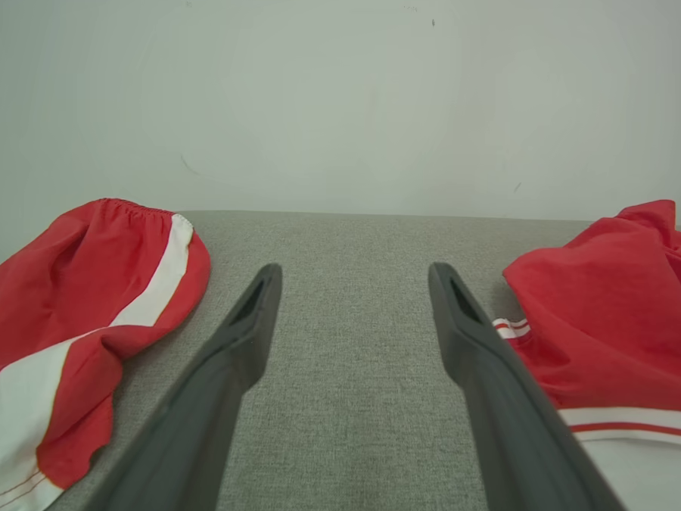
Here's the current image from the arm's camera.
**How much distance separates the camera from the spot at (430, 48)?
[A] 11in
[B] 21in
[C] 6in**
B

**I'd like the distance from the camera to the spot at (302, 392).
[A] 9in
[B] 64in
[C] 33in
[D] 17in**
A

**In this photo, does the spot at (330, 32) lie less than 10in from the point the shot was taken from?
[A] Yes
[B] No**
B

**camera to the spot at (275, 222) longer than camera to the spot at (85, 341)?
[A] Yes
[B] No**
A

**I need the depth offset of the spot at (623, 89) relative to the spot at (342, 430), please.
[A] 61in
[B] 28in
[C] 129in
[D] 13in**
D

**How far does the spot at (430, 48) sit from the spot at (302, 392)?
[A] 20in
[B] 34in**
A

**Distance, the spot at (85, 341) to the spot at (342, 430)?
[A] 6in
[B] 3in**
A

